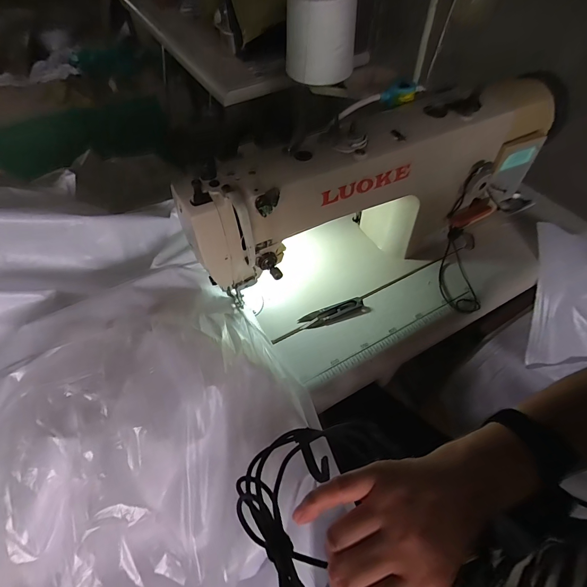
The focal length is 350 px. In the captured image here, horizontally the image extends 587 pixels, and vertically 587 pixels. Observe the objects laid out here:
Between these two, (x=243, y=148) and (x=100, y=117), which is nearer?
(x=243, y=148)

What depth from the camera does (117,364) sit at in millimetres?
359

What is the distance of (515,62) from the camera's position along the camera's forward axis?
2.828 ft

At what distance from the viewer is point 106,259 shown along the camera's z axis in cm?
53.6

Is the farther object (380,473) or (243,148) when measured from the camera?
(243,148)

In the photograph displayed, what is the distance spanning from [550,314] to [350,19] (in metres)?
0.71

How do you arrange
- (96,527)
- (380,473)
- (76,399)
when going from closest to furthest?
(380,473), (96,527), (76,399)

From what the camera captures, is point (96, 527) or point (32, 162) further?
point (32, 162)

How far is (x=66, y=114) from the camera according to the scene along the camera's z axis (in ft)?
7.28

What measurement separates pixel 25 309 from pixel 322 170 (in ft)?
1.36

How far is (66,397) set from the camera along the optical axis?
0.33 metres

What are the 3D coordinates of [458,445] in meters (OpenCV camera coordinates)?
(0.129, 0.118, 0.271)

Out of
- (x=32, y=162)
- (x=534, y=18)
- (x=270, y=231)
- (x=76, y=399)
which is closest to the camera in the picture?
(x=76, y=399)

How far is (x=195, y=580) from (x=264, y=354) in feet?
0.77

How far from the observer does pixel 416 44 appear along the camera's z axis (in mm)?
752

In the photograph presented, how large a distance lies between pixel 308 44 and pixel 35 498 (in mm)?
910

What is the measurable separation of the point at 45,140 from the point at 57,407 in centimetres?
255.3

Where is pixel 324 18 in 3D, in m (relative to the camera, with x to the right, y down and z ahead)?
(0.065, -0.576, 0.731)

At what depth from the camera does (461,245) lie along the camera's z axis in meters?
0.63

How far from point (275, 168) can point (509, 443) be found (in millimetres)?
343

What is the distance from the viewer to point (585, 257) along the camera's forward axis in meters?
0.65

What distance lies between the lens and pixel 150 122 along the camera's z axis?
2445 mm

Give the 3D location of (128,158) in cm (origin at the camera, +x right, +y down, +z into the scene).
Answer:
(-71.2, -58.1, 150.8)
